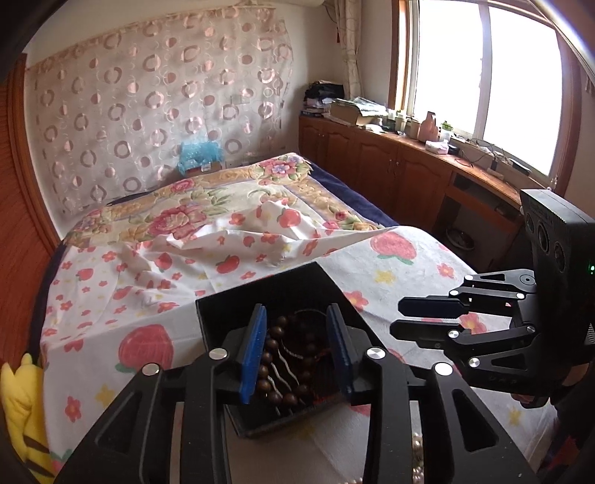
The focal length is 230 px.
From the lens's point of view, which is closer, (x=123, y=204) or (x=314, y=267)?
(x=314, y=267)

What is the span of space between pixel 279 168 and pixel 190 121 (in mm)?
985

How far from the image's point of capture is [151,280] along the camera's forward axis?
1.923 ft

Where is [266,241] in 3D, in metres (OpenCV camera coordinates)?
(-0.092, -0.035, 0.675)

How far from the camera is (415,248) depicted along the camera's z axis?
34.8cm

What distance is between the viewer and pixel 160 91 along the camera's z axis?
1167 mm

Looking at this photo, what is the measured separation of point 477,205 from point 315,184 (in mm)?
896

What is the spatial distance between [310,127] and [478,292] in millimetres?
2090

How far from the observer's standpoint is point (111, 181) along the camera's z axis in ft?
4.38

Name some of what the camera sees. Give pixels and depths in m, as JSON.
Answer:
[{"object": "black box", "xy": [260, 294], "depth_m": 0.220}]

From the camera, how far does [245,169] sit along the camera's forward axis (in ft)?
4.02

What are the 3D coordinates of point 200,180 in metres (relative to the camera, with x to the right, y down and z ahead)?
(-0.528, -0.400, 1.134)

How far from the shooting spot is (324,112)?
5.674ft

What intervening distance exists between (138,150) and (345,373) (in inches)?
78.01

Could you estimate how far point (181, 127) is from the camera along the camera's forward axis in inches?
57.67

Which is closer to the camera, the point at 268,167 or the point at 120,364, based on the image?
the point at 120,364

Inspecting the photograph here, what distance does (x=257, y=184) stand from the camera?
1.14 metres
